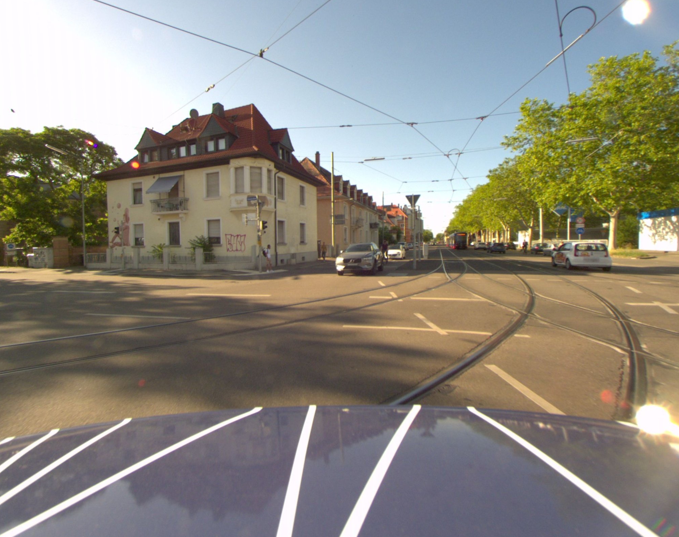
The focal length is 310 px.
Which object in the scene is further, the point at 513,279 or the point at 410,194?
the point at 410,194

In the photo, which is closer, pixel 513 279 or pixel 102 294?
pixel 102 294

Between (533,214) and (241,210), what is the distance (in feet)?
166

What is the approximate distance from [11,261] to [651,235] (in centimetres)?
6200

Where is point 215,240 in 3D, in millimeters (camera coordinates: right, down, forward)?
(-9112, -2061, 21623)

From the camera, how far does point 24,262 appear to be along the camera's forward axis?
24.5 metres

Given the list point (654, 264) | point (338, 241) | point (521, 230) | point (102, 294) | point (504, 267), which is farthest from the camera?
point (521, 230)

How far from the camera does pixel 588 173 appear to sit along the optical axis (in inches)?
1222

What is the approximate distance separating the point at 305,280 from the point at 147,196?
16.6 m

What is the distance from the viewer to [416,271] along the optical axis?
53.1ft

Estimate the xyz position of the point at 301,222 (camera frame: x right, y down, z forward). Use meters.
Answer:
(-3.49, -4.04, 26.45)

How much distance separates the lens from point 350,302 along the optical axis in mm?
8097

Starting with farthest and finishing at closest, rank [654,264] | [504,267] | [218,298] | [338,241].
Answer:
[338,241] > [654,264] > [504,267] > [218,298]

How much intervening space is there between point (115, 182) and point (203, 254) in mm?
12159

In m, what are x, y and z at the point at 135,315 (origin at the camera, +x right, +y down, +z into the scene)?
(-5.09, 1.16, 7.28)

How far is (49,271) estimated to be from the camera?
70.5 feet

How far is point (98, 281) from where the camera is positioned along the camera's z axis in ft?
50.1

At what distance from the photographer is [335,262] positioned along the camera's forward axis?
26.5 metres

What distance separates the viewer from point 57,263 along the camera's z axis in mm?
23093

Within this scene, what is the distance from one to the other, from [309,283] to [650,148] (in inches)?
1056

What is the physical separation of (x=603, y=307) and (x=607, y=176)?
24.1 m

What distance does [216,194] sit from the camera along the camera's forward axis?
20733 mm

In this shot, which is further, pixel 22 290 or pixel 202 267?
pixel 202 267
